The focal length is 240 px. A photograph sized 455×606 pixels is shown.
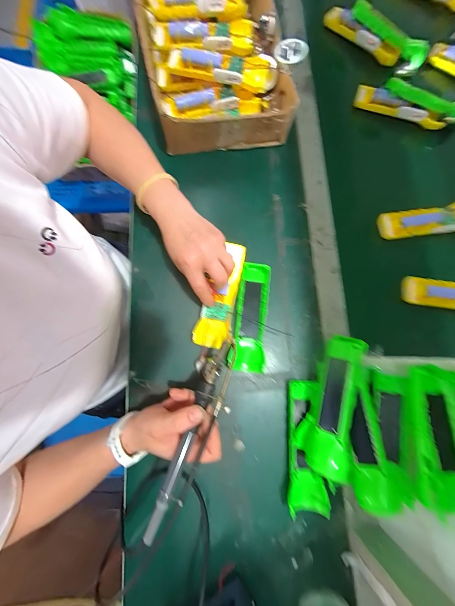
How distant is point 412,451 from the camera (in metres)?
0.300

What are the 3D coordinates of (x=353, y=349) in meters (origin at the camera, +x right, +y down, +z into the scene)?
(0.162, 0.060, 0.311)

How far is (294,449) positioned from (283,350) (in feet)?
0.431

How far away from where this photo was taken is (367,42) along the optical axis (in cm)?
48.7

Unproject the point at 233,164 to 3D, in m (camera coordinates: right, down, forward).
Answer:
(0.010, -0.249, 0.434)

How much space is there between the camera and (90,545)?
0.580m

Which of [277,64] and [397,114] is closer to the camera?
[277,64]

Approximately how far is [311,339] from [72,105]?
429 millimetres

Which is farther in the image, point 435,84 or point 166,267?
point 435,84

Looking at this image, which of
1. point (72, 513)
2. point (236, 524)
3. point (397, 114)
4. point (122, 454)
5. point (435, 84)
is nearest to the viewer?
point (122, 454)

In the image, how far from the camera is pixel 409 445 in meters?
0.305

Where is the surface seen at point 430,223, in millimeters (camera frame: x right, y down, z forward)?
(344, -135, 408)

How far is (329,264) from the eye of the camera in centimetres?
40.3

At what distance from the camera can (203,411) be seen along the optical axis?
25.8 cm

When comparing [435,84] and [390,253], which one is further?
[390,253]

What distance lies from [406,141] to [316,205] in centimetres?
27.6

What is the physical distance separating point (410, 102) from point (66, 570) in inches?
45.91

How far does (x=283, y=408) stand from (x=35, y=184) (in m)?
0.400

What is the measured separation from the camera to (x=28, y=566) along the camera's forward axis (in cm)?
54.3

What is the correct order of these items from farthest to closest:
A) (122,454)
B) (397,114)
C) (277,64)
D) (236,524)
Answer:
(397,114), (277,64), (236,524), (122,454)

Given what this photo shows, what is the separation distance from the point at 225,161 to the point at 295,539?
589 mm

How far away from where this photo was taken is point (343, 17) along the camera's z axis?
0.481 meters

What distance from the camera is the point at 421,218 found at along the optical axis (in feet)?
1.339
